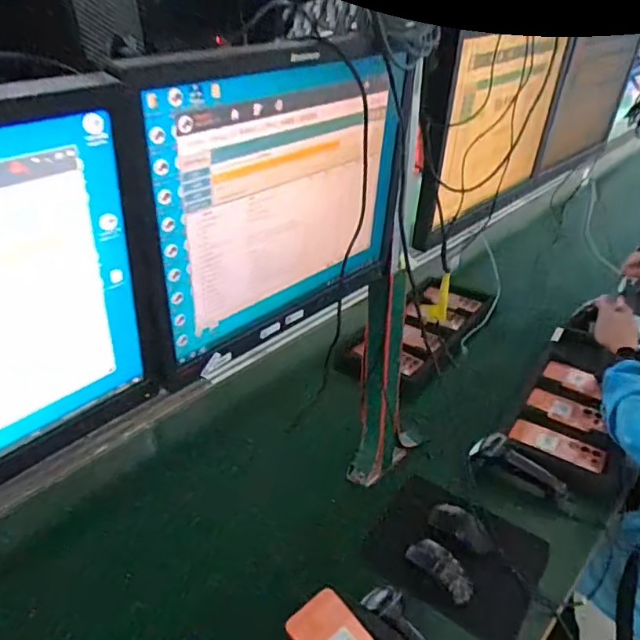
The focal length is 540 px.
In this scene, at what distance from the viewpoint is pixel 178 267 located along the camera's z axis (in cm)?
49.8

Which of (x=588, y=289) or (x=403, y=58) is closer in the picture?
(x=403, y=58)

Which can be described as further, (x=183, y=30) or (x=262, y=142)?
(x=183, y=30)

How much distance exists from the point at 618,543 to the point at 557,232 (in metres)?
0.755

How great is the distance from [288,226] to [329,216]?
60 millimetres

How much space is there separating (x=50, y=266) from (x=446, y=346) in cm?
99.5

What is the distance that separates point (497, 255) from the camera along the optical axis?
4.806 ft

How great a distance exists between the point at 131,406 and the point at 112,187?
9.52 inches

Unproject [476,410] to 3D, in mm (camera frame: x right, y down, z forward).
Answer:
(339, 196, 1164)

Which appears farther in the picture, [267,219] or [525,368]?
[525,368]

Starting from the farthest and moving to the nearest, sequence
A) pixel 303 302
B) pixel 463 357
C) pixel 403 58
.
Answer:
pixel 463 357, pixel 303 302, pixel 403 58

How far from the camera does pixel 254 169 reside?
1.701ft

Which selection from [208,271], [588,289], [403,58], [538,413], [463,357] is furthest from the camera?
[588,289]

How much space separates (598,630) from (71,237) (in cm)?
155.2

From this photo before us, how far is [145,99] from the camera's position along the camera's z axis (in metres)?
0.394

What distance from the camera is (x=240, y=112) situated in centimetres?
47.0

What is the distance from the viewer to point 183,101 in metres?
0.421

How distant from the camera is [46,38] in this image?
430 millimetres

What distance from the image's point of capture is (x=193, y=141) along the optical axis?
44.7 cm

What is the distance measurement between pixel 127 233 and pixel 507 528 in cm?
78.6

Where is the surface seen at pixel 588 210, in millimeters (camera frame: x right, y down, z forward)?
(686, -279, 1371)

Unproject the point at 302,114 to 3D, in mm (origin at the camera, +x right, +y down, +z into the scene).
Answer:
(-17, -200, 523)

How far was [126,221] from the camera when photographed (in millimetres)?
437
